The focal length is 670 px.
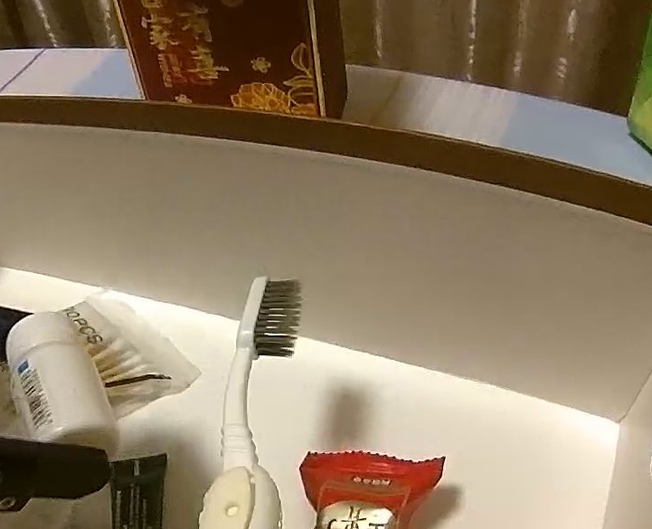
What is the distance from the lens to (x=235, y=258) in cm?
26.0

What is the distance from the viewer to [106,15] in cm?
119.8

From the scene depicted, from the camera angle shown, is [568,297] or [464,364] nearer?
[568,297]

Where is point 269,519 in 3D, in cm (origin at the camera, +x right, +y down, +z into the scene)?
(-1.1, 5.4, 13.5)

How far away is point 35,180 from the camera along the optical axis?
0.262 meters

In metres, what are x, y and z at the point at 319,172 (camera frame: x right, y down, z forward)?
(-0.002, -0.029, 0.213)

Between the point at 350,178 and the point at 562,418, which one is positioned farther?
the point at 562,418

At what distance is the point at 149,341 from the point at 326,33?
176mm

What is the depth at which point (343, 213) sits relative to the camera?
0.732 ft

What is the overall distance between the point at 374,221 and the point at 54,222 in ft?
0.487

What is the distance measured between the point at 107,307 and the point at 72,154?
0.086 m

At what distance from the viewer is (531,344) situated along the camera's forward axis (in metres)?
0.237

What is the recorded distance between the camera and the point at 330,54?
341 millimetres

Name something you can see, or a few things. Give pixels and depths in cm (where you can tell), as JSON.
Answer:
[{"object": "white box", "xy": [326, 202], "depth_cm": 22.2}, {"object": "red candy", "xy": [362, 499], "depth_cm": 21.2}, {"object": "toothbrush", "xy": [249, 455]}]

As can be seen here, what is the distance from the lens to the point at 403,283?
0.238 m

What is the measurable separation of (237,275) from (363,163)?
0.086 m

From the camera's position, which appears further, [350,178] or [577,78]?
[577,78]

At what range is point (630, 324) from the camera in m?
0.210
